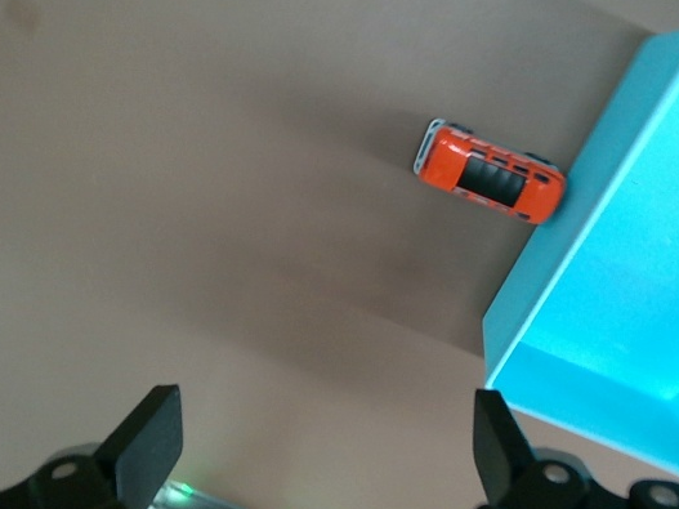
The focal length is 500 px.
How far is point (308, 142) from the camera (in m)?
0.44
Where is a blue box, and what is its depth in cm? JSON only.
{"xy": [629, 324], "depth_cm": 48.6}
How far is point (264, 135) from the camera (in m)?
0.44
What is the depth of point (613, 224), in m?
0.45
